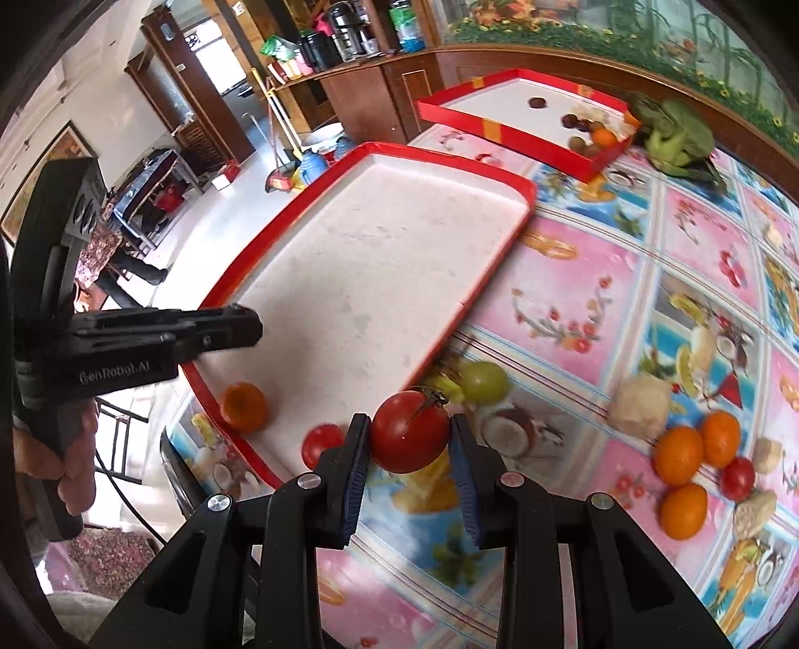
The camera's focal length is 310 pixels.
<question>What width must the gripper clear to close on the green round fruit at column 484, row 382?</question>
<answer>I'd say 3.0 cm.</answer>
<question>How far back from the lens is the red tomato at column 409, row 433?</question>
<answer>Close to 10.4 cm.</answer>
<question>Can you estimate how wide the red tomato at column 409, row 433 actually is?</question>
<answer>About 2.9 cm.</answer>
